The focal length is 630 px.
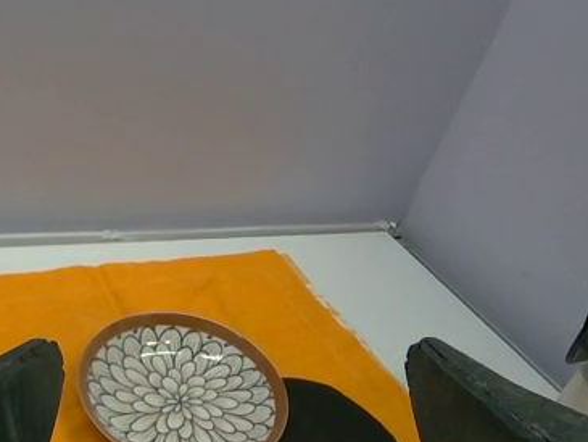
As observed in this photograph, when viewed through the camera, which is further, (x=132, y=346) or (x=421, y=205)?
(x=421, y=205)

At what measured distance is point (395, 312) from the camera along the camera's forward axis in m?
0.895

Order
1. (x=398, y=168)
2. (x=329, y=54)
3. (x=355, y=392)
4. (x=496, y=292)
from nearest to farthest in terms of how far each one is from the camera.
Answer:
1. (x=355, y=392)
2. (x=329, y=54)
3. (x=496, y=292)
4. (x=398, y=168)

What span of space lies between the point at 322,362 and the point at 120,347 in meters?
0.243

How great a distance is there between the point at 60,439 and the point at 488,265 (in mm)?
728

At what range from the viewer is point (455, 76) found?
1022mm

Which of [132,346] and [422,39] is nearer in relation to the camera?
[132,346]

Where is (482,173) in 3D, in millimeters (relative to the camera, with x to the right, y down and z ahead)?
(300, -74, 1033)

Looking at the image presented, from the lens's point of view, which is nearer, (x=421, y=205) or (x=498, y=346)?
(x=498, y=346)

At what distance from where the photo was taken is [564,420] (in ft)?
0.303

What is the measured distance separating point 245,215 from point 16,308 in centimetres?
39.9

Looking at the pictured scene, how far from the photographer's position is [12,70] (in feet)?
2.180

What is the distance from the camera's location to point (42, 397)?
0.432 feet

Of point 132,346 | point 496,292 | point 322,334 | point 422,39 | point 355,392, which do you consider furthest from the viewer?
point 496,292

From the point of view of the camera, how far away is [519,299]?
3.208ft

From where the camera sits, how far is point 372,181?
3.509ft

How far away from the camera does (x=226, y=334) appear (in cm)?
67.6

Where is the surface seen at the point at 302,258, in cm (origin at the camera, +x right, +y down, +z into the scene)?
(1.1, 5.7, 93.3)

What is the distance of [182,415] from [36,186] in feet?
1.141

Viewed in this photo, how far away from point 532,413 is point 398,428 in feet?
2.052

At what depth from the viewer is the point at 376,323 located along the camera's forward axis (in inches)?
33.59

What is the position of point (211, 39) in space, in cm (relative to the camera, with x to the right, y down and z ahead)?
(-9.9, -21.5, 76.9)

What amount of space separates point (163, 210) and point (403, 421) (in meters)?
0.426
